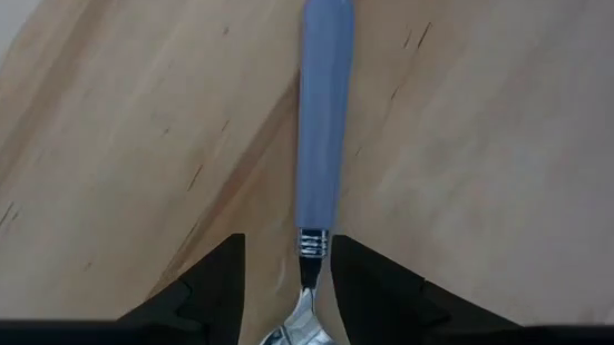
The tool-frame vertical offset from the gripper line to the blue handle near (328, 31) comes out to six centimetres up.
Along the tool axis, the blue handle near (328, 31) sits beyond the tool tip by three centimetres.
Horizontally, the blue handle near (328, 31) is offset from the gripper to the right.
